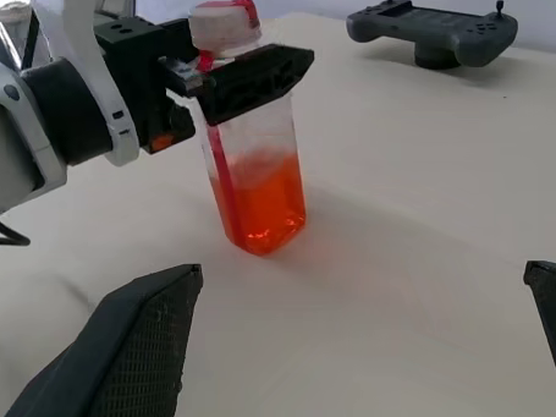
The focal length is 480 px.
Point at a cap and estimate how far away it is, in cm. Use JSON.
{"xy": [220, 25], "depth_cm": 26.3}
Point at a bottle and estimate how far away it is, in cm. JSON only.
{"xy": [251, 151], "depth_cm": 30.2}
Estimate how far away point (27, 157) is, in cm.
22.8
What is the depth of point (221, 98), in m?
0.250
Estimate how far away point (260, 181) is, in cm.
31.9
